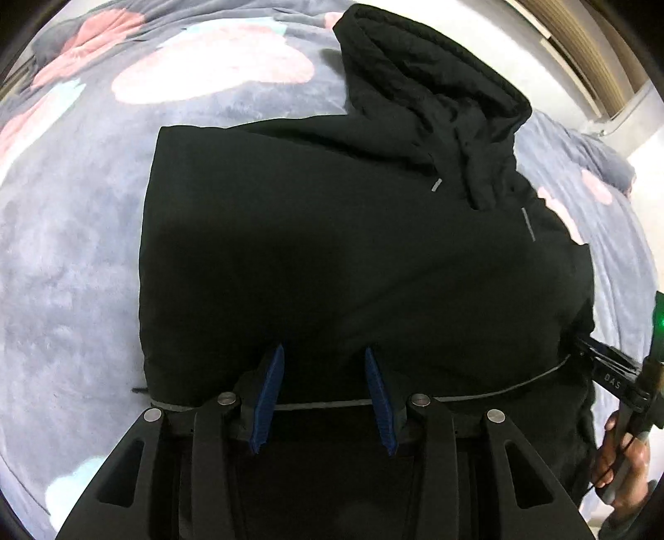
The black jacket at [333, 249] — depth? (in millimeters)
about 132 mm
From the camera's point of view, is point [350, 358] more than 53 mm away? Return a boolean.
true
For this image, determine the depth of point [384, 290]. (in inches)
about 5.4 in
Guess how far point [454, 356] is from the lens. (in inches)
about 5.6 in
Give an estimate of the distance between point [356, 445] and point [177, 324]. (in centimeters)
about 10.7 cm
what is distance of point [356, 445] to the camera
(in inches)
about 4.4 in
